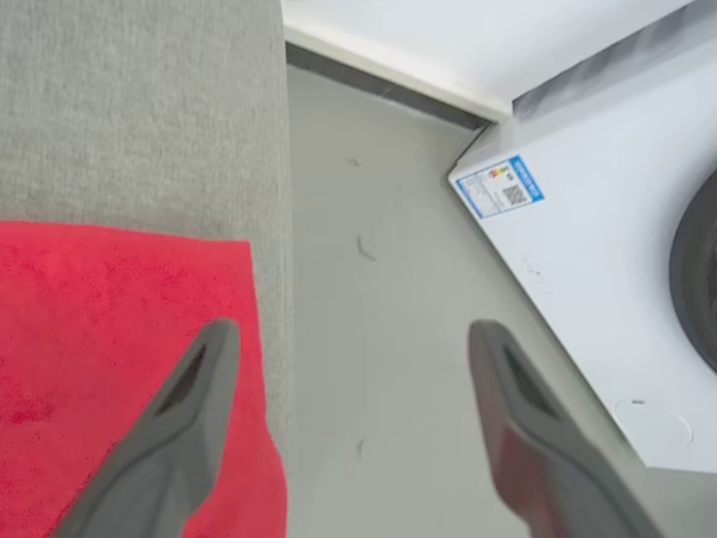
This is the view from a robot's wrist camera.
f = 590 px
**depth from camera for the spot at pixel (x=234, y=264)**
8.1in

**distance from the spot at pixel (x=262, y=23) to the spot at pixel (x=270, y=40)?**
0.3in

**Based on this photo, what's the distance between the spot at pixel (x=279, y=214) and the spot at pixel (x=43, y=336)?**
4.1in

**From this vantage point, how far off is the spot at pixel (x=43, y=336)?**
6.7in

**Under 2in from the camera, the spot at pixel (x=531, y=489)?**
Nope

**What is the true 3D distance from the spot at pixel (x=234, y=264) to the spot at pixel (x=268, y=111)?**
3.2in

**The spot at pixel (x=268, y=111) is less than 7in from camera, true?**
Nope

